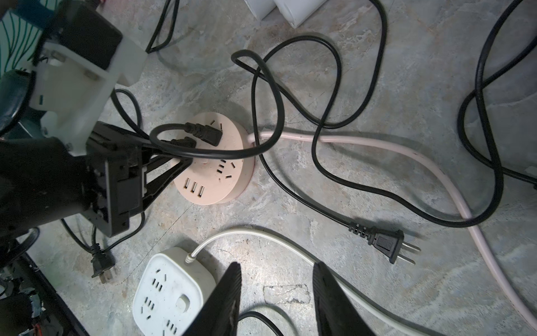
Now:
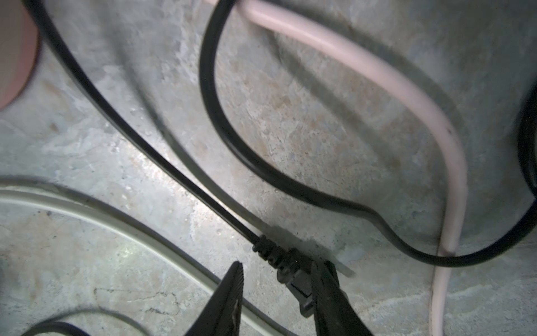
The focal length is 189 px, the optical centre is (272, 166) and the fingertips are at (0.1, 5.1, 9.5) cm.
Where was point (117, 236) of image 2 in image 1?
[276, 247]
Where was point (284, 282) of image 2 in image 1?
[371, 244]
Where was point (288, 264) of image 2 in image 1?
[370, 231]
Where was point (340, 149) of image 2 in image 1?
[374, 177]
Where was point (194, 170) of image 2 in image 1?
[309, 203]
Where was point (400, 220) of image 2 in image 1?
[426, 206]
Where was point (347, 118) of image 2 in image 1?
[371, 163]
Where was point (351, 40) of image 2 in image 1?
[361, 136]
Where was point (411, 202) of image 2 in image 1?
[427, 194]
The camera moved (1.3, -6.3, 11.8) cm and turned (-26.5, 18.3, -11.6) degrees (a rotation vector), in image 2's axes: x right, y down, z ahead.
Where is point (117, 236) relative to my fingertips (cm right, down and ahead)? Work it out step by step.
In image 1: (276, 247)
Lens distortion: small
Corrected for the turn = (276, 247) rotated by (26.5, -18.3, 11.6) degrees = (208, 150)
Parallax in x = 208 - 117 = 91 px
Pixels from centre = 208 - 272 = -64 px
Depth = (focal length · move right - pixels from centre · move ahead) / parallax = (189 · 1.3 - (-64) · 11.8) / 91 = (245.7 - (-755.2)) / 91 = 1000.9 / 91 = 11.0 cm
Right of the camera ≈ -9.0 cm
Down from the camera ≈ 3.8 cm
From the fingertips = (right, down, depth) - fingertips = (-9.0, 3.8, 11.0) - (0.1, 5.1, 9.5) = (-9.1, -1.3, 1.5) cm
Would closing now pinch that exact spot? no
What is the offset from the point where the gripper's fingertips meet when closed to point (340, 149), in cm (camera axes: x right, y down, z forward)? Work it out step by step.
In image 1: (374, 177)
Lens distortion: small
Corrected for the turn = (374, 177) rotated by (26.5, -18.3, 11.6) degrees = (313, 103)
Parallax in y = 103 - 149 = -46 px
Pixels from centre = 103 - 166 = -63 px
Depth = (focal length · move down - pixels from centre · move ahead) / parallax = (189 · (-6.3) - (-63) · 11.8) / (-46) = (-1190.7 - (-743.4)) / (-46) = -447.3 / (-46) = 9.7 cm
Right of the camera = (x - centre x) · depth / focal length = (340 - 272) · 9.7 / 189 = 3.5 cm
Down from the camera = (y - centre y) · depth / focal length = (149 - 166) · 9.7 / 189 = -0.9 cm
From the fingertips = (right, down, depth) - fingertips = (3.5, -0.9, 9.7) - (0.1, 5.1, 9.5) = (3.4, -6.0, 0.2) cm
Would closing now pinch that exact spot? no
